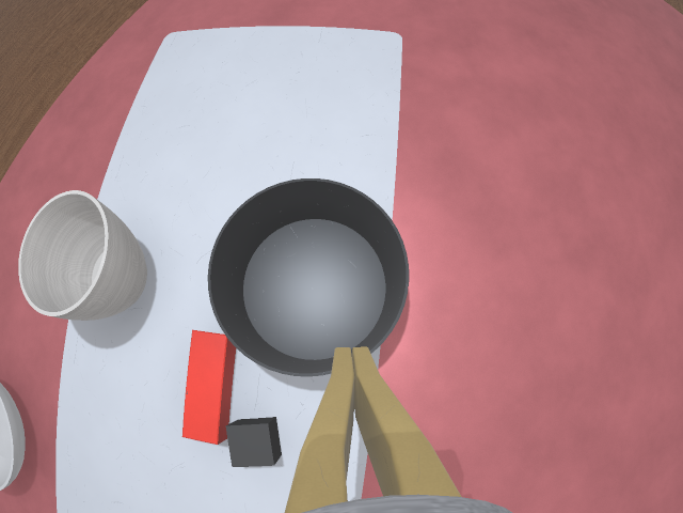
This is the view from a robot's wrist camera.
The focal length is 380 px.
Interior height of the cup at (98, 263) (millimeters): 79 millimeters
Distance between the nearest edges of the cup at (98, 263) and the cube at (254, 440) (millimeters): 116 millimeters
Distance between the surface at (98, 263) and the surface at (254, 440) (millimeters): 206 millimeters
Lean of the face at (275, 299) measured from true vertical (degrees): 90 degrees
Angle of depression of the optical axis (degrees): 75 degrees
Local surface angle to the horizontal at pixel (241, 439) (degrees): 0 degrees
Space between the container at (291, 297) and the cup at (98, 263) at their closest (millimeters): 64 millimeters
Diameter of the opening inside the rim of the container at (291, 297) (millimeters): 124 millimeters
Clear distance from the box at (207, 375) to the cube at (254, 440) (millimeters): 7 millimeters
